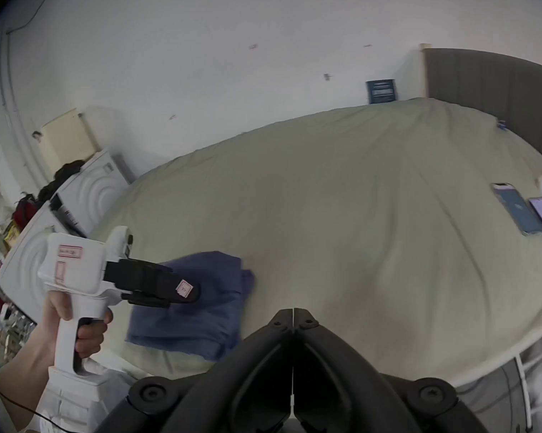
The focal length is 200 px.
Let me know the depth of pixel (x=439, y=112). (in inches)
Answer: 21.9 in
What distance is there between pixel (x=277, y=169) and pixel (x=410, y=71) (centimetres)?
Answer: 111.0 cm
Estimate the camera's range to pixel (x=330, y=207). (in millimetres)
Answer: 375 mm
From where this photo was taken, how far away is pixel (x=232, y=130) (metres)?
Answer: 1.212 m
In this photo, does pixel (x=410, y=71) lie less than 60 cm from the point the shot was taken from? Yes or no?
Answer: No
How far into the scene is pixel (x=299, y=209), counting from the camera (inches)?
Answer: 15.9 in
